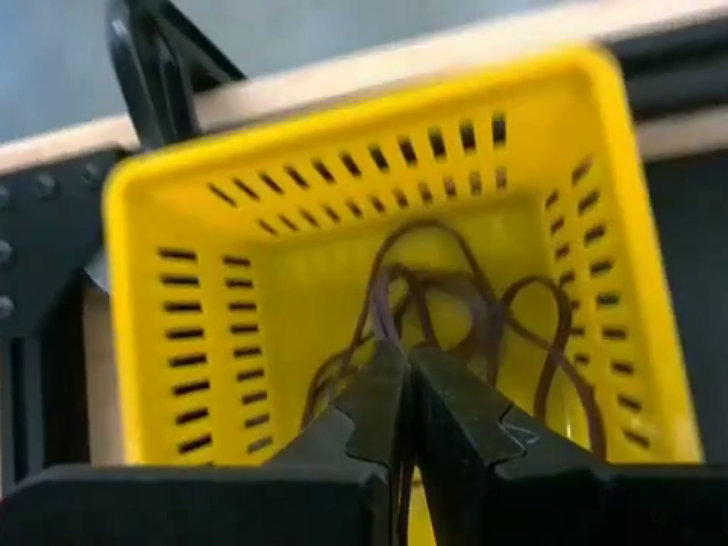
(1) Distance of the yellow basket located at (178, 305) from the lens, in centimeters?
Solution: Close to 12.3cm.
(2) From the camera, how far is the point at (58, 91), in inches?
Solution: 51.1in.
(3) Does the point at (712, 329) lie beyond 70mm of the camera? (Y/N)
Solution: Y
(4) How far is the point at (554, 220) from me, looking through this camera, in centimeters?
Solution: Its depth is about 12.7cm.
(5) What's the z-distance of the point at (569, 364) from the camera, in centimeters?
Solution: Roughly 12.6cm.
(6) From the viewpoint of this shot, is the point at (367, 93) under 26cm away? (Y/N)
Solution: Y
